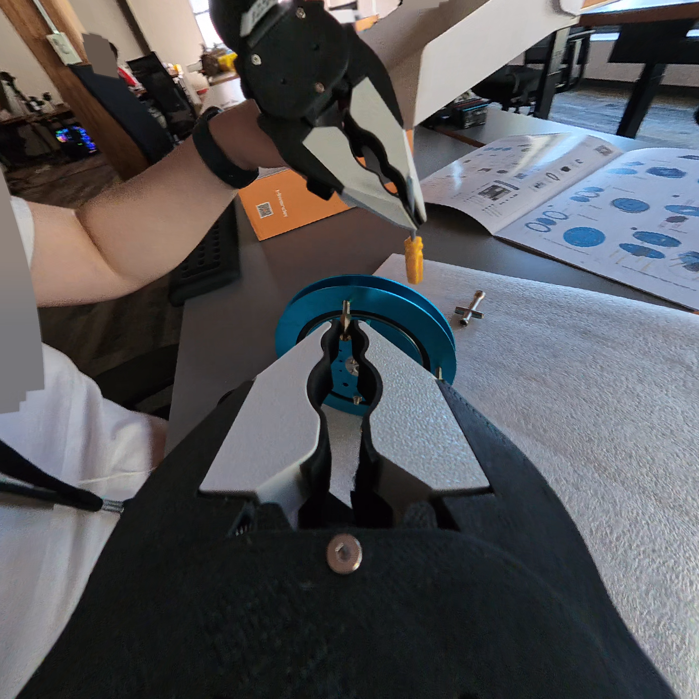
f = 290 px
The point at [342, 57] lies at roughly 7.7 in from the camera.
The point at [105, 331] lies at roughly 65.7 in from the camera.
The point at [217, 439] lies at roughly 3.0 in from the camera.
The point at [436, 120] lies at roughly 28.6 in from the camera.
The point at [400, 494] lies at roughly 2.7 in from the camera.
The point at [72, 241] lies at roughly 11.8 in from the camera.
